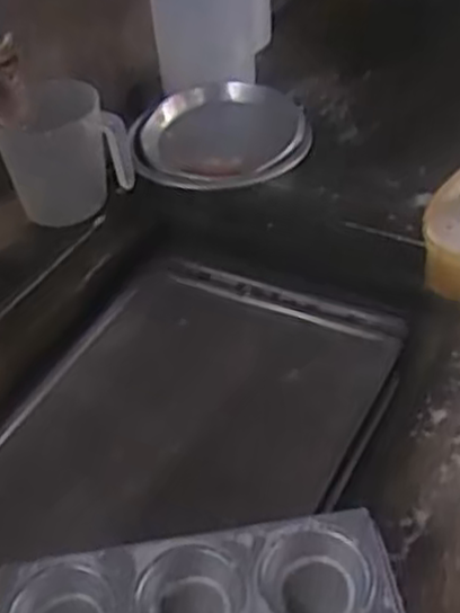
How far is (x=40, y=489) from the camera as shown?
87.0 centimetres

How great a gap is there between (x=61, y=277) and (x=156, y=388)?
172 millimetres

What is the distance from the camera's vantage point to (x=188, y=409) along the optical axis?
95.0 centimetres

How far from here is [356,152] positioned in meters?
1.104

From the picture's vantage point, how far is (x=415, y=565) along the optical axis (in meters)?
0.657

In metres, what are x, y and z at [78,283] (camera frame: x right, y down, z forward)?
(-0.179, -0.028, 1.030)

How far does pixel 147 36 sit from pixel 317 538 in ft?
2.750

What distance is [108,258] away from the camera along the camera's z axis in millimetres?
1043

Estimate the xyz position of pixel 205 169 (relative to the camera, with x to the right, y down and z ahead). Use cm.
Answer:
(-3.0, -16.9, 106.1)

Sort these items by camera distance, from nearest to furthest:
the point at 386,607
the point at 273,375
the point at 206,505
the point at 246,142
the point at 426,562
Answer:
the point at 386,607
the point at 426,562
the point at 206,505
the point at 273,375
the point at 246,142

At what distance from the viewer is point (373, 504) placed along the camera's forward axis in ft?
2.284

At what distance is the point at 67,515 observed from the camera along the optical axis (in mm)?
844

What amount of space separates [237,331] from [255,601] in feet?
1.567

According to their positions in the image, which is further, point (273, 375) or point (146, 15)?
point (146, 15)

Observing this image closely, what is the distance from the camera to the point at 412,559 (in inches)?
25.98

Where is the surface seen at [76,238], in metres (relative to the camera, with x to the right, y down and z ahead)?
(-0.182, -0.081, 1.028)

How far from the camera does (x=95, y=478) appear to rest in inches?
34.53

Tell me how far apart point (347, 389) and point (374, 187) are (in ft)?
0.914

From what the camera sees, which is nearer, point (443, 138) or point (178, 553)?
point (178, 553)

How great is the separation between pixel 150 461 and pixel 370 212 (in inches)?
14.62

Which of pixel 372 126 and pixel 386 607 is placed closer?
pixel 386 607

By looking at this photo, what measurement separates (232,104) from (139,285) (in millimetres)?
283

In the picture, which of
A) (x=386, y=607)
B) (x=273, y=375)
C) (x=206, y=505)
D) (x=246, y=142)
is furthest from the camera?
(x=246, y=142)
